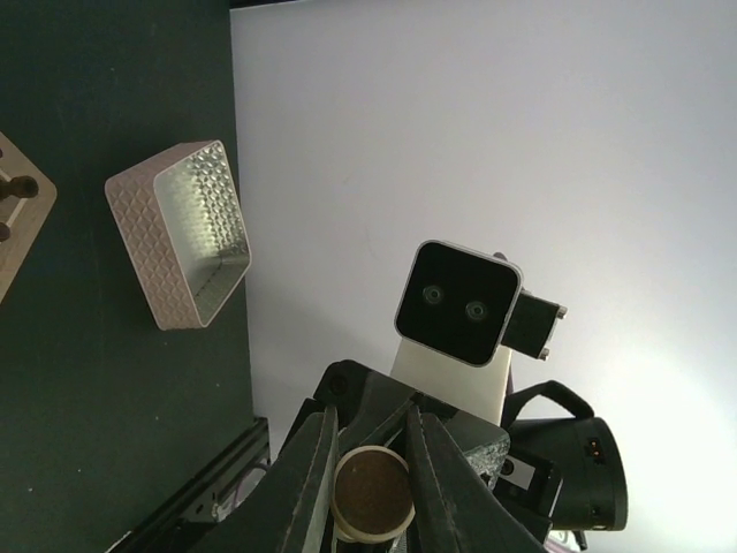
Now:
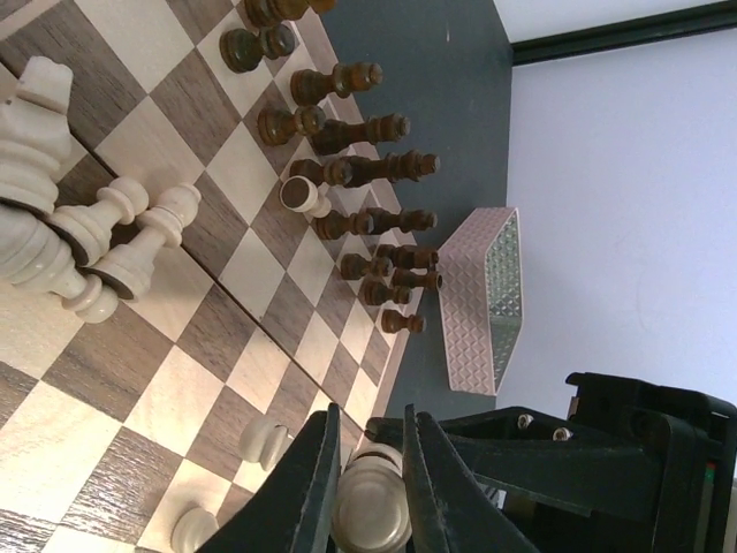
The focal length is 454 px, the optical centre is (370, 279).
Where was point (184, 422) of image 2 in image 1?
out of view
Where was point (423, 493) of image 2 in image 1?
on the gripper
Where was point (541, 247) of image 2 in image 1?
[280, 189]
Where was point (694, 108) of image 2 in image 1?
[394, 53]
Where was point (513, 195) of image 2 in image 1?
[248, 139]
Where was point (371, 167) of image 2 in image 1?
out of view
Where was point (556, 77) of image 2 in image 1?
[278, 20]
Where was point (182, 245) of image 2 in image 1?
out of view
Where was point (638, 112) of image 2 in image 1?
[351, 56]
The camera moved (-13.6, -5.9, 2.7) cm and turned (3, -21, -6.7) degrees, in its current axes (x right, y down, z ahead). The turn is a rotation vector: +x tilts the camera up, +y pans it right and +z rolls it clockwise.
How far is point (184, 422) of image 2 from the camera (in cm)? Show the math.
Same point in image 1: out of view, so can't triangulate
Depth ≈ 16.3 cm
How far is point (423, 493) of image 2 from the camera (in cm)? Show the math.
Same point in image 1: it moves with the camera, so can't triangulate
Depth ≈ 5.9 cm
